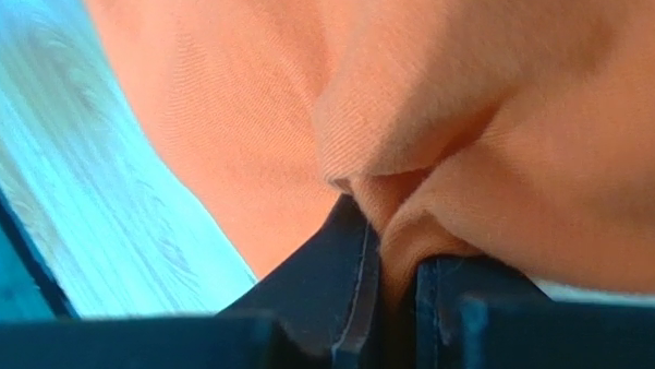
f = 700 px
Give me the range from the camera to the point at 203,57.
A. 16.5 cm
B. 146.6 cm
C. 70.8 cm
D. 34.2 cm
A
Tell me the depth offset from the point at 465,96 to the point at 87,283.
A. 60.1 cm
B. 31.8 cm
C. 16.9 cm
B
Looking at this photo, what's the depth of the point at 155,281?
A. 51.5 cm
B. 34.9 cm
B
